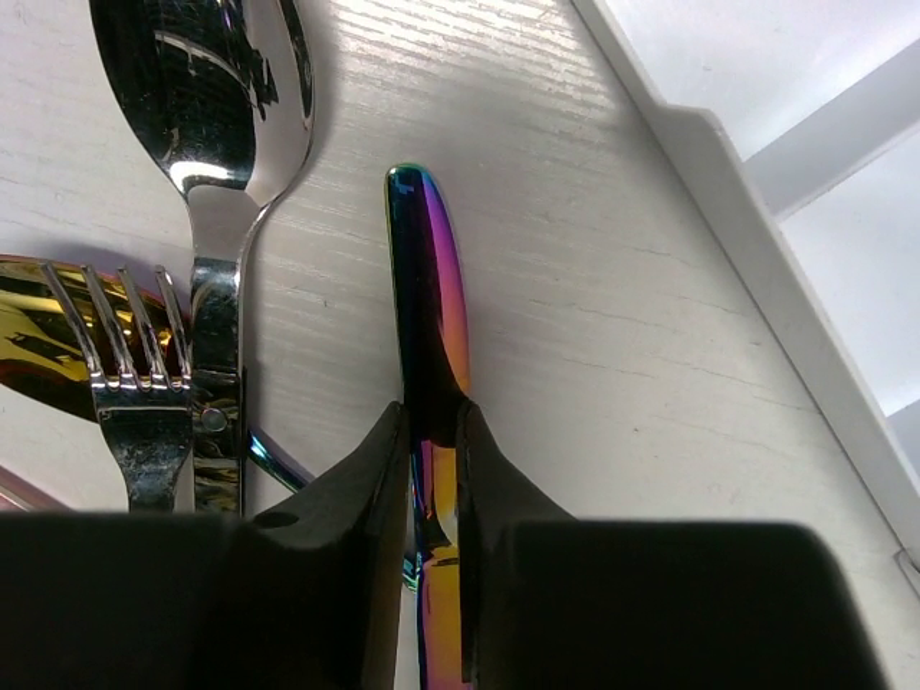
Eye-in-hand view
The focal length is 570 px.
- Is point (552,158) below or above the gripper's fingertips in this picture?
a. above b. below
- a. above
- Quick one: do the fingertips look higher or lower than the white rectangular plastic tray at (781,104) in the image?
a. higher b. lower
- b. lower
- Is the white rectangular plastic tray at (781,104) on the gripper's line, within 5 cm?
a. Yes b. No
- b. No
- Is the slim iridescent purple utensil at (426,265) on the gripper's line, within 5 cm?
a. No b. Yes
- b. Yes
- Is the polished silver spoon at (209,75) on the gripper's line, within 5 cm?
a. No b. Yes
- a. No
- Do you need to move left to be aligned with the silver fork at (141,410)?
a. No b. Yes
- b. Yes
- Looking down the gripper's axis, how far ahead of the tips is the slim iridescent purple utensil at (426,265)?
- 17 mm.
